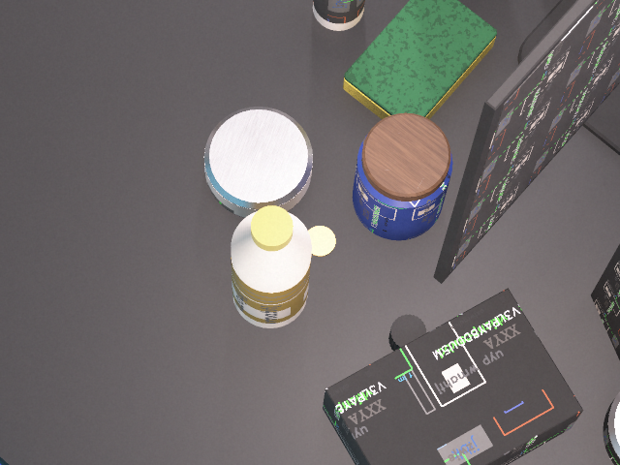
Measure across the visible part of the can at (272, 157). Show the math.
Physical size: about 8.5 cm
Endpoints: (204, 169), (312, 151)
Size in pixels = sqrt((312 - 204)^2 + (169 - 151)^2) = 109 px
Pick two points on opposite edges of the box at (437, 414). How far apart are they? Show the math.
Physical size: about 16.7 cm
Endpoints: (354, 461), (548, 353)
Size in pixels = sqrt((548 - 354)^2 + (461 - 353)^2) = 222 px
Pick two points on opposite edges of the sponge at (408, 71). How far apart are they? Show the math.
Physical size: about 11.3 cm
Endpoints: (373, 112), (465, 6)
Size in pixels = sqrt((465 - 373)^2 + (112 - 6)^2) = 140 px
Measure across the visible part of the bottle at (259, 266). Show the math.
Physical size: about 5.6 cm
Endpoints: (232, 266), (309, 266)
Size in pixels = 309 - 232 = 77 px
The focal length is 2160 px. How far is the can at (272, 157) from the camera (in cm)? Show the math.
Depth = focal length * physical size / size in pixels = 2160 * 8.5 / 109 = 168.4 cm
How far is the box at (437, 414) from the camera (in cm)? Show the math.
Depth = focal length * physical size / size in pixels = 2160 * 16.7 / 222 = 162.5 cm
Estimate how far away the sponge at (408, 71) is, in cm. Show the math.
Depth = focal length * physical size / size in pixels = 2160 * 11.3 / 140 = 174.3 cm
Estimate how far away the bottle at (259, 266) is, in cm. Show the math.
Depth = focal length * physical size / size in pixels = 2160 * 5.6 / 77 = 157.1 cm
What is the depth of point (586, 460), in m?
1.657
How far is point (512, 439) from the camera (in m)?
1.591
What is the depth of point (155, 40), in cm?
174.9
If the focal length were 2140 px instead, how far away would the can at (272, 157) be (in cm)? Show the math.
Depth = focal length * physical size / size in pixels = 2140 * 8.5 / 109 = 166.9 cm
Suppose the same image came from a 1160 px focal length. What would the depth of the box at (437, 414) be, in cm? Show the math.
Depth = focal length * physical size / size in pixels = 1160 * 16.7 / 222 = 87.3 cm
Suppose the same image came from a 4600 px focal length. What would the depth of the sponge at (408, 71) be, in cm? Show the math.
Depth = focal length * physical size / size in pixels = 4600 * 11.3 / 140 = 371.3 cm
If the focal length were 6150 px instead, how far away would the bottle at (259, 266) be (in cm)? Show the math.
Depth = focal length * physical size / size in pixels = 6150 * 5.6 / 77 = 447.3 cm
